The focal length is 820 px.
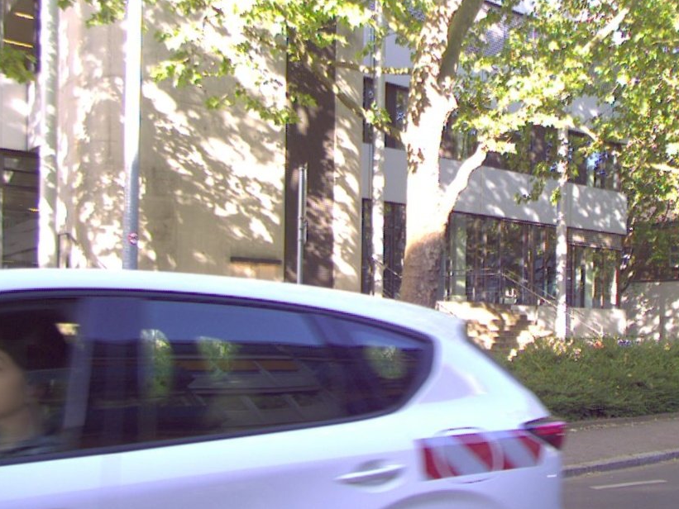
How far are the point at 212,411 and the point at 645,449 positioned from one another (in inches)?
317

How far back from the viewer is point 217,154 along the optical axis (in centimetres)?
1801

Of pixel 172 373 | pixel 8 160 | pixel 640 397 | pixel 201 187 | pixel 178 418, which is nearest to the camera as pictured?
pixel 172 373

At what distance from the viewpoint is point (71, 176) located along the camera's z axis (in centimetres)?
1764

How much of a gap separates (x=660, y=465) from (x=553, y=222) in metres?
22.7

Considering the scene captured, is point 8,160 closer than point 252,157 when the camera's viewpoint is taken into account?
No

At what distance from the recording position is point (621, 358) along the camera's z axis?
1485cm

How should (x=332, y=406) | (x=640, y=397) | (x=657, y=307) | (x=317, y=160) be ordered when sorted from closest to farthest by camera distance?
1. (x=332, y=406)
2. (x=640, y=397)
3. (x=317, y=160)
4. (x=657, y=307)

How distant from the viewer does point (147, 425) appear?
384 centimetres

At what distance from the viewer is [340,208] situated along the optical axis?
19.8 m

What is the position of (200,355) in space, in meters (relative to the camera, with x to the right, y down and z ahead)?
(-0.40, 0.28, 2.40)

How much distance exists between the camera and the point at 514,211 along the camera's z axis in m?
30.1

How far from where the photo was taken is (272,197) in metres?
18.7

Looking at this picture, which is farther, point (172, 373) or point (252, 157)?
point (252, 157)

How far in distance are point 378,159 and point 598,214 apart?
14.7m

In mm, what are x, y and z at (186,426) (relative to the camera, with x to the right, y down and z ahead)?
(-708, 777, 3849)

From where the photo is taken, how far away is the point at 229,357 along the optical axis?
249 cm

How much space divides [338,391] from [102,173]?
14.8m

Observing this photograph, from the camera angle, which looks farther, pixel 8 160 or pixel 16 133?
pixel 8 160

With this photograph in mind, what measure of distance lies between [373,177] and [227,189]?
4.89 meters

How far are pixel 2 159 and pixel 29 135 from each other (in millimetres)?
5162

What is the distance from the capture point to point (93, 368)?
2.25m

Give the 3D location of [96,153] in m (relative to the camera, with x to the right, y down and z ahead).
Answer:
(-4.84, -1.93, 17.28)
